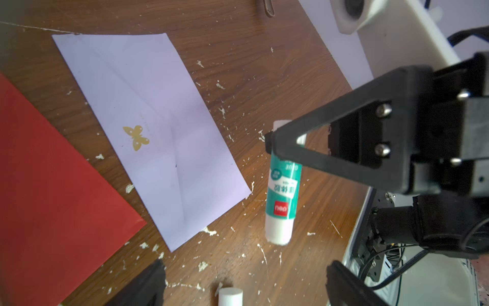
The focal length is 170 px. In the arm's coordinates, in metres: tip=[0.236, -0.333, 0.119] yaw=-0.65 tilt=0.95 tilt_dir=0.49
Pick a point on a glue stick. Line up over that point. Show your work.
Glue stick: at (281, 196)
Going straight down, the gripper lands at: (196, 251)
Error right in the image ≈ 0.030 m
Error up in the image ≈ 0.038 m
Image right, in the arm's axes = (cos(yaw), sin(yaw)) = (cos(-0.65), sin(-0.65)) = (0.796, -0.605)
Image up, in the arm's axes = (-sin(yaw), cos(yaw)) = (0.605, 0.796)
Move = error right * image right + error up * image up = 0.030 * (0.796, -0.605) + 0.038 * (0.605, 0.796) = (0.047, 0.012) m
Goal = tip + move = (0.236, -0.333) + (0.047, 0.012) = (0.283, -0.321) m
Distance to move = sqrt(0.047^2 + 0.012^2) = 0.049 m
Lined up to begin with (within 0.02 m)? 0.049 >= 0.02, so no
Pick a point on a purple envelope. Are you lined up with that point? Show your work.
Purple envelope: at (148, 127)
Going straight down, the gripper lands at: (196, 251)
Error right in the image ≈ -0.064 m
Error up in the image ≈ 0.114 m
Image right, in the arm's axes = (cos(yaw), sin(yaw)) = (cos(-0.65), sin(-0.65)) = (0.796, -0.605)
Image up, in the arm's axes = (-sin(yaw), cos(yaw)) = (0.605, 0.796)
Move = error right * image right + error up * image up = -0.064 * (0.796, -0.605) + 0.114 * (0.605, 0.796) = (0.018, 0.129) m
Goal = tip + move = (0.236, -0.333) + (0.018, 0.129) = (0.254, -0.204) m
Distance to move = sqrt(0.018^2 + 0.129^2) = 0.130 m
Lined up (within 0.02 m)? 0.130 >= 0.02, so no
